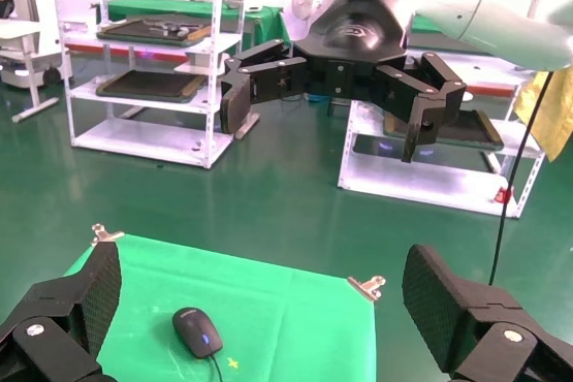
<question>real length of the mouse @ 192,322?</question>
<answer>Probably 3.6 inches.</answer>
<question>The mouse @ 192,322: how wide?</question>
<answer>About 2.2 inches across.</answer>
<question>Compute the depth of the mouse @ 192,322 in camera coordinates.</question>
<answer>28.5 inches from the camera.</answer>
